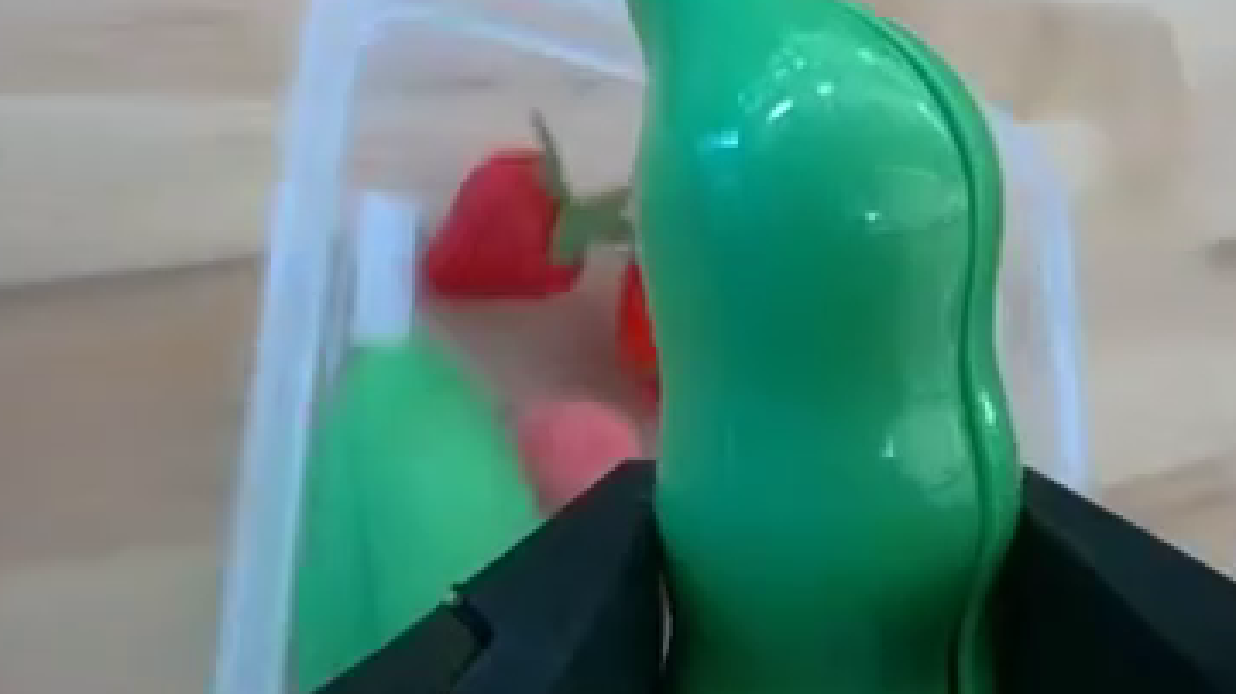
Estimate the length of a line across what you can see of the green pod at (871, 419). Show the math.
Actual size ≈ 2.9 cm
Endpoints: (659, 430), (1009, 413)
Size in the image = √((1009 − 659)² + (430 − 413)²) = 350 px
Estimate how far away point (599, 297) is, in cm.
27.7
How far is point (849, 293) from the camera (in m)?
0.083
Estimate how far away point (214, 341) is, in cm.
23.2
